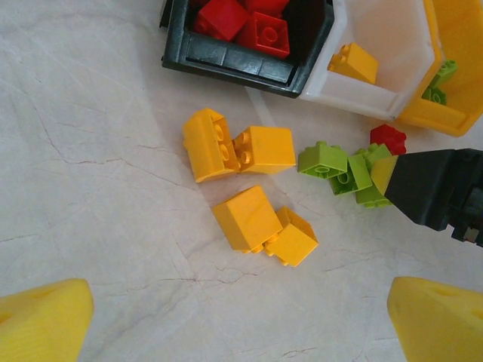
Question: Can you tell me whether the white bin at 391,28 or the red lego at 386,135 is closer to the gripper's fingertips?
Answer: red lego

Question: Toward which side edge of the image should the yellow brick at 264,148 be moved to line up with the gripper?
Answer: left

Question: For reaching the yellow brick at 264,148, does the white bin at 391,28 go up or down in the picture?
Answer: down

